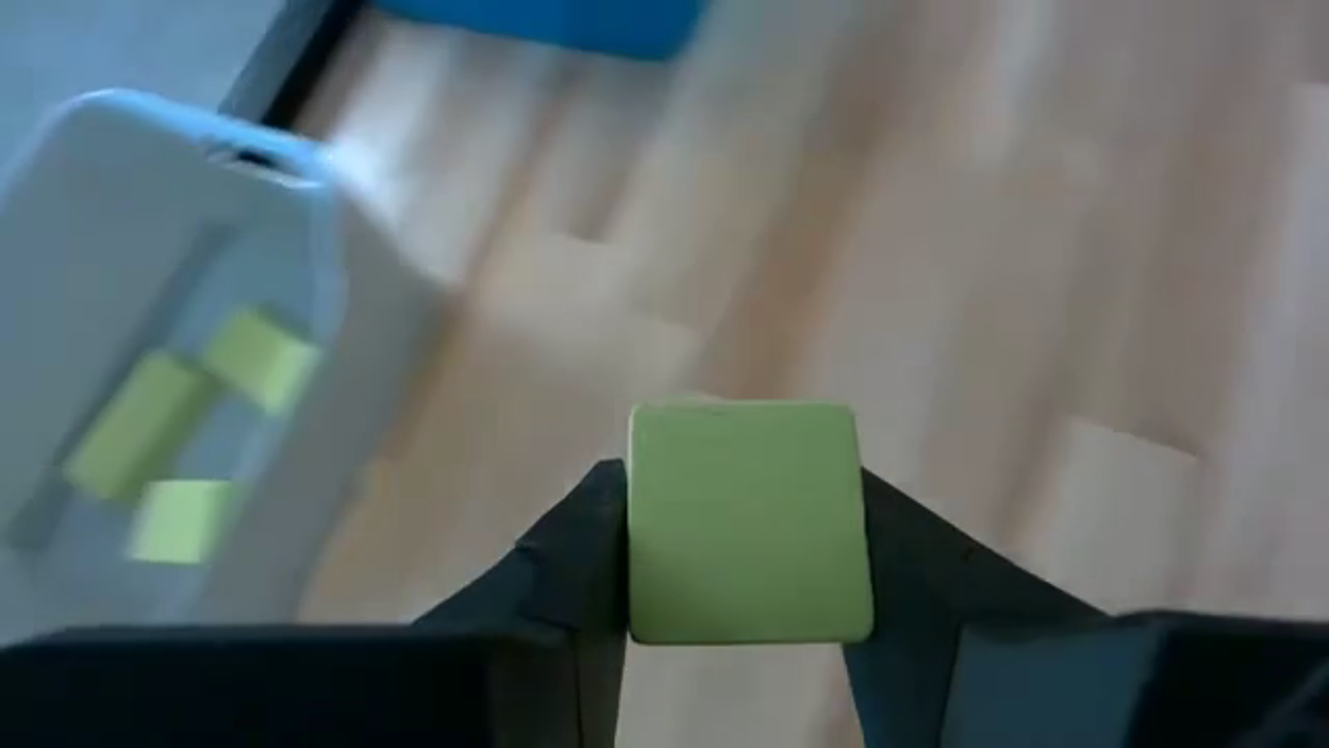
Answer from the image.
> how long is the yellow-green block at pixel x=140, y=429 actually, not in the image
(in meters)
approx. 0.062 m
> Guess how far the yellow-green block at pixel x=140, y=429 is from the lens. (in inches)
approx. 10.8 in
